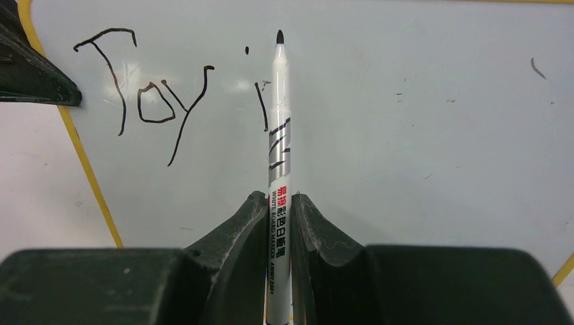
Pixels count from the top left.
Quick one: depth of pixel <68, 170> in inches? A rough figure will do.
16

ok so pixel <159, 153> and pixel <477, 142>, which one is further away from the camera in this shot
pixel <159, 153>

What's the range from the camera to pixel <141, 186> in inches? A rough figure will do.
8

